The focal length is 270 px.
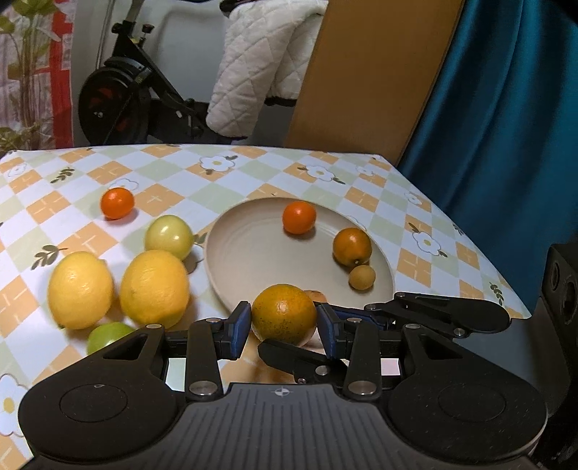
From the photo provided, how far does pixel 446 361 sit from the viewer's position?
6.2 cm

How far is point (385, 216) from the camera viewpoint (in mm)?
409

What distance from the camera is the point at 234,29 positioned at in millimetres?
635

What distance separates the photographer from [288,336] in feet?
0.480

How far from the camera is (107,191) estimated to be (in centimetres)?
24.8

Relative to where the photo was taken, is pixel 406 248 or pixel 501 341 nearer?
pixel 501 341

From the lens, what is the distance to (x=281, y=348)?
0.446 feet

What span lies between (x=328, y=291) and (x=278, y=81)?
0.710 meters

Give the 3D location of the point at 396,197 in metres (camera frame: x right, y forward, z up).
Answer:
(0.216, 0.475, 0.089)

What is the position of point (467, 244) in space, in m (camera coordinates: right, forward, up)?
(0.350, 0.424, 0.001)

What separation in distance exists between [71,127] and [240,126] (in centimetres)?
70.5

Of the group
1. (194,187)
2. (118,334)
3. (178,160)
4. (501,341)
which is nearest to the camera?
(501,341)

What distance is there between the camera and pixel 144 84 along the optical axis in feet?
2.860

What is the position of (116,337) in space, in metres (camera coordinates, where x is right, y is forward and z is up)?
(-0.106, 0.142, -0.059)

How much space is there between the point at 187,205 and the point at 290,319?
225 mm

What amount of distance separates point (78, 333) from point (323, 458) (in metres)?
0.219

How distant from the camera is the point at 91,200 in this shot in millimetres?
275

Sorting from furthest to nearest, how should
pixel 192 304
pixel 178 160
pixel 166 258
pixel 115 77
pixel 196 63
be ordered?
pixel 196 63 → pixel 115 77 → pixel 178 160 → pixel 192 304 → pixel 166 258

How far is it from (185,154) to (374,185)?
0.345 metres

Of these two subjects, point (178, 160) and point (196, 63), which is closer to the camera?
point (178, 160)

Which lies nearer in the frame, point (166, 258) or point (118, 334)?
point (118, 334)

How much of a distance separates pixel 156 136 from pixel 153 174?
89.7cm

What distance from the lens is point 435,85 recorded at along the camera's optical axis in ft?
1.676
